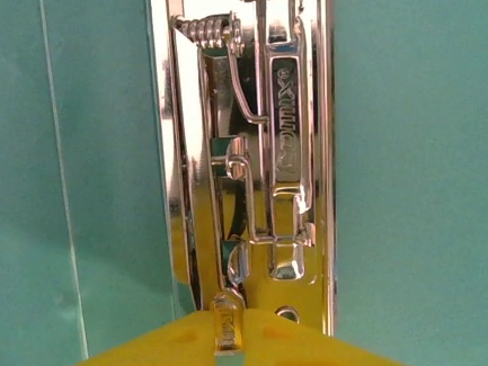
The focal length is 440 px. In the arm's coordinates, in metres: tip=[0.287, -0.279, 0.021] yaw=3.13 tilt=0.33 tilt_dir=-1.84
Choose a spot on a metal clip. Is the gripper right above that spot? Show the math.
Metal clip: at (274, 124)
Going straight down, the gripper lands at: (229, 324)
Offset right in the image ≈ 0.008 m
Offset up in the image ≈ 0.044 m
Image right, in the arm's axes = (cos(yaw), sin(yaw)) = (cos(3.13), sin(3.13)) = (-1.000, 0.012)
Image up, in the arm's axes = (-sin(yaw), cos(yaw)) = (-0.012, -1.000)
Move = offset right × image right + offset up × image up = 0.008 × (-1.000, 0.012) + 0.044 × (-0.012, -1.000) = (-0.009, -0.044) m
New position = tip + move = (0.287, -0.279) + (-0.009, -0.044) = (0.278, -0.323) m
Length of the move = √((-0.009)² + (-0.044)²) = 0.045 m
Lined up (within 0.02 m)? 0.045 ≥ 0.02, so no
